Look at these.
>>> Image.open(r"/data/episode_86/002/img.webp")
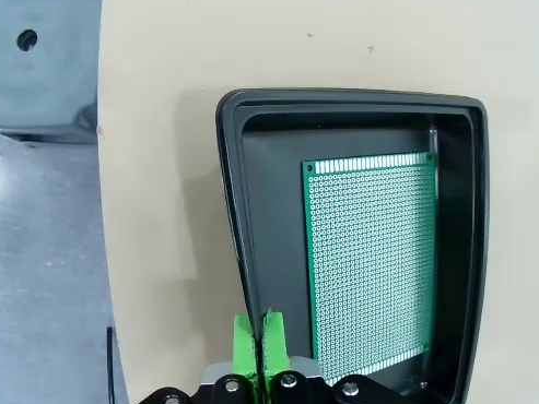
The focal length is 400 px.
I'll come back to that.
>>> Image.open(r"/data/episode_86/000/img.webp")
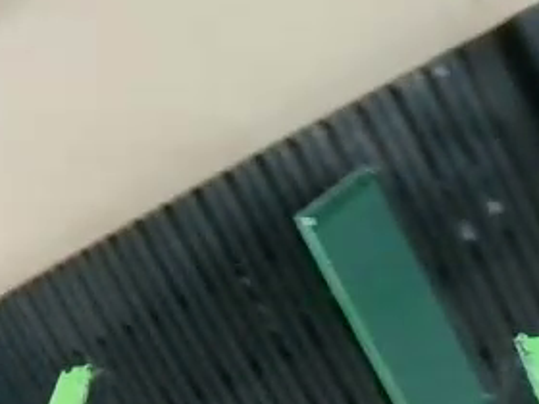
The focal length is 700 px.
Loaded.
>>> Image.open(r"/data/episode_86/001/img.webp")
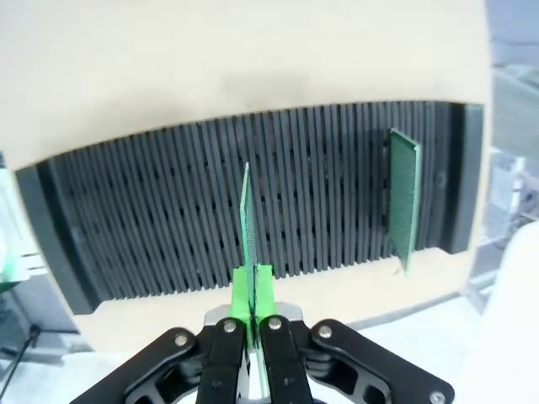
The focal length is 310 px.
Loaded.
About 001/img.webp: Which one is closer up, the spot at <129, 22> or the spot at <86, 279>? It's the spot at <129, 22>.
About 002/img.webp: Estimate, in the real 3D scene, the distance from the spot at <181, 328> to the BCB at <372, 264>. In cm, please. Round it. About 10 cm apart.
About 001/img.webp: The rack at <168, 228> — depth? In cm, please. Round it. The camera is 29 cm from the rack at <168, 228>.
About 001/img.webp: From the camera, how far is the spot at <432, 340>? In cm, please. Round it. About 140 cm from the camera.
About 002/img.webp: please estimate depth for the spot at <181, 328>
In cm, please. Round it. The depth is 18 cm.
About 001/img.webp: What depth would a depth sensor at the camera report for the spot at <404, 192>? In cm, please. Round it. 25 cm.
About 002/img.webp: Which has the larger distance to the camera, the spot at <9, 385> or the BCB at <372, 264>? The farther one is the spot at <9, 385>.
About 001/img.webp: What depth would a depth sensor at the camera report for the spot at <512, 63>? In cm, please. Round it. Looks like 113 cm.
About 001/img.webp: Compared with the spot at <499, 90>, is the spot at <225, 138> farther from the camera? No
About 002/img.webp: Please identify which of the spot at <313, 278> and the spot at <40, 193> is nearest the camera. It looks like the spot at <313, 278> is nearer.
